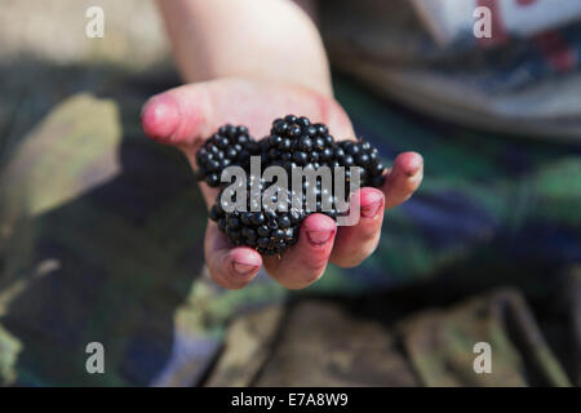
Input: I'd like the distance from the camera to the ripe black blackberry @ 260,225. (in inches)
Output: The depth is 11.9 inches.
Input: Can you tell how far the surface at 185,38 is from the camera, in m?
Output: Maybe 0.387 metres.
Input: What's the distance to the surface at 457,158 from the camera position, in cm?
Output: I'd estimate 42.3 centimetres.
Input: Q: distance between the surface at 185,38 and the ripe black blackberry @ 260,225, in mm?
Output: Close to 119 millimetres.
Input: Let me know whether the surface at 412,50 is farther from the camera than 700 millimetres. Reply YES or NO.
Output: NO.
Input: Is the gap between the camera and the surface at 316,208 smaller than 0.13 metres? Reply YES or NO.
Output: NO.
